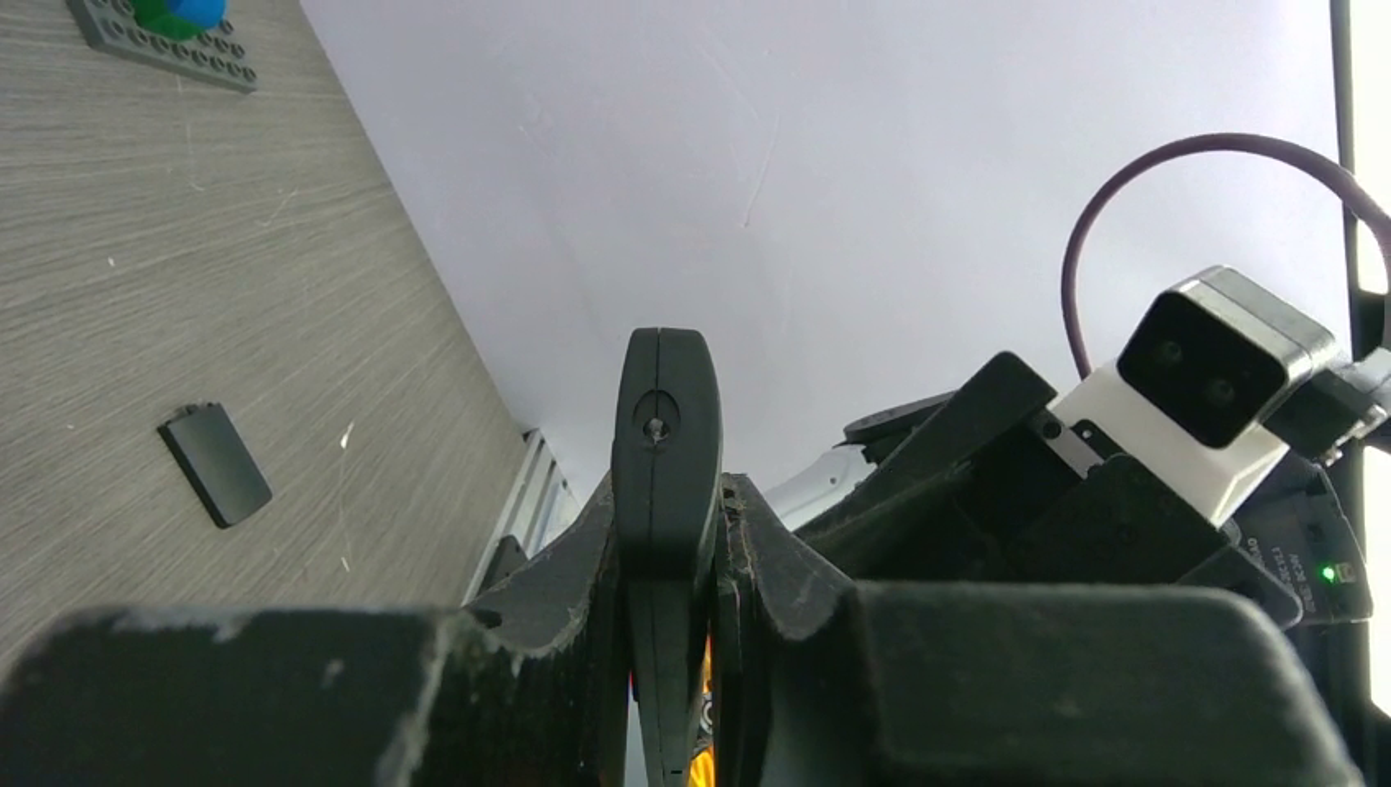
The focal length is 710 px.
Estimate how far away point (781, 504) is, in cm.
56.2
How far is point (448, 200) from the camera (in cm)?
71.8
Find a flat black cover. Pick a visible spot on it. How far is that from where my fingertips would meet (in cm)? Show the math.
Where the fingertips would meet: pixel (680, 483), depth ~ 14.9 cm
Flat black cover: pixel (214, 464), depth ~ 33.9 cm
Forward = object depth - fingertip depth = 33.9 - 14.9 = 19.0 cm
Right of the fingertips ~ -22.9 cm
Down from the fingertips ~ 1.5 cm
Straight-line distance = sqrt(forward**2 + right**2 + down**2) = sqrt(19.0**2 + (-22.9)**2 + 1.5**2) = 29.8 cm
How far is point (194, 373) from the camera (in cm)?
35.4
